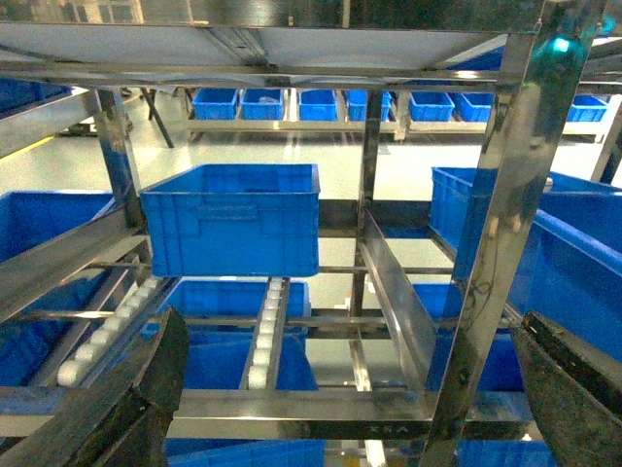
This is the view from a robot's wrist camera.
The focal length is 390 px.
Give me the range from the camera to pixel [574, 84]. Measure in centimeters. 25.3
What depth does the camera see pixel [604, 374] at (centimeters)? 7.6
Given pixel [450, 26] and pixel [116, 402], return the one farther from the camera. pixel [450, 26]
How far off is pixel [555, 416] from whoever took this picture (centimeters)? 8.3
